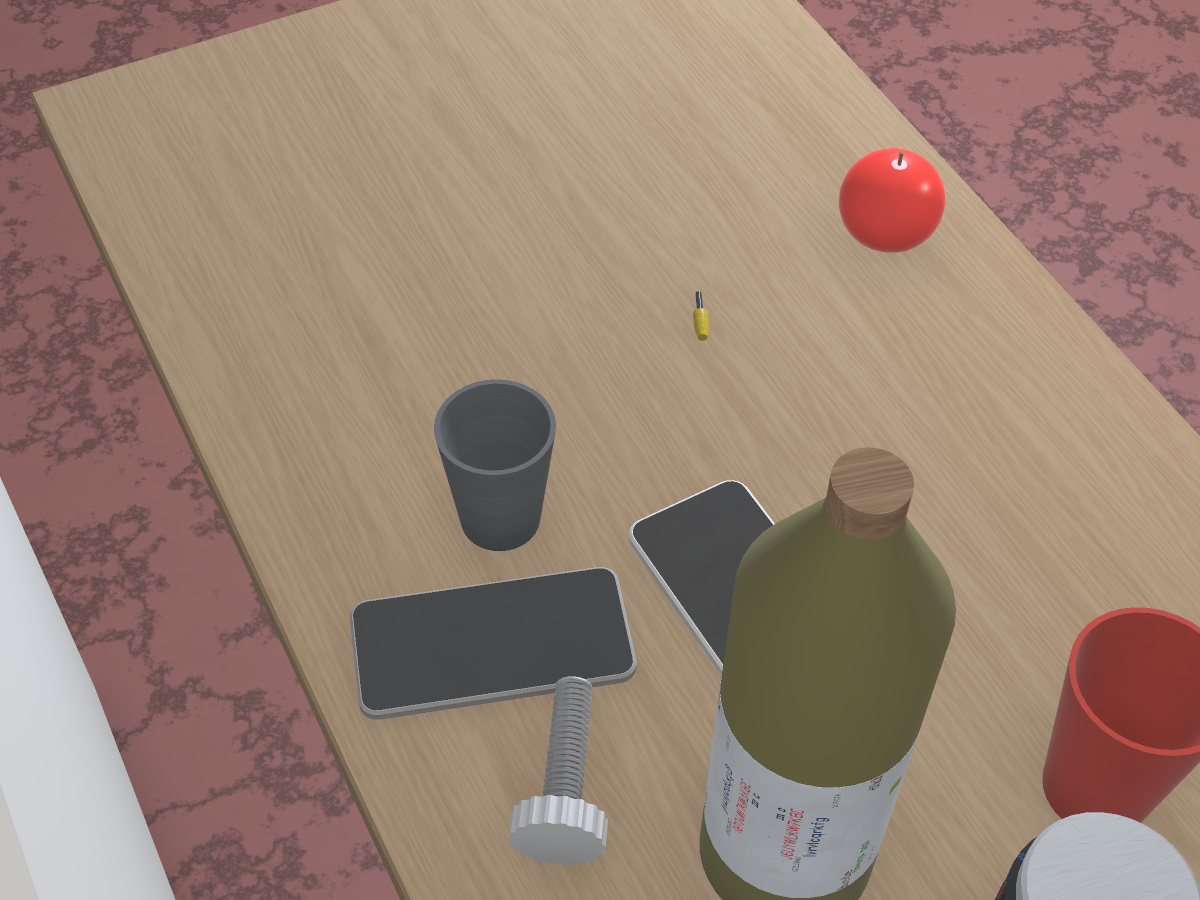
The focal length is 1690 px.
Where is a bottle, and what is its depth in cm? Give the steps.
Pixel: (823, 689)
Opposite edges: (723, 663), (932, 692)
Size in the image = √((932 − 723)² + (692 − 663)²) = 211 px
True size ≈ 8.5 cm
Distance = focal length × true size ÷ size in the image = 1690 × 8.5 ÷ 211 = 68.1 cm
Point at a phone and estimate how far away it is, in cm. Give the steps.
Pixel: (489, 642)
Opposite edges: (354, 662), (627, 623)
Size in the image = √((627 − 354)² + (662 − 623)²) = 276 px
True size ≈ 14.9 cm
Distance = focal length × true size ÷ size in the image = 1690 × 14.9 ÷ 276 = 91.2 cm
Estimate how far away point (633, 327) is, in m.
1.068
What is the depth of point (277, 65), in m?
1.218
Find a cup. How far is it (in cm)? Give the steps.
Pixel: (496, 442)
Opposite edges: (481, 381), (528, 539)
Size in the image = √((528 − 481)² + (539 − 381)²) = 165 px
True size ≈ 9.5 cm
Distance = focal length × true size ÷ size in the image = 1690 × 9.5 ÷ 165 = 97.3 cm
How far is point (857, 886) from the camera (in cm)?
81.4
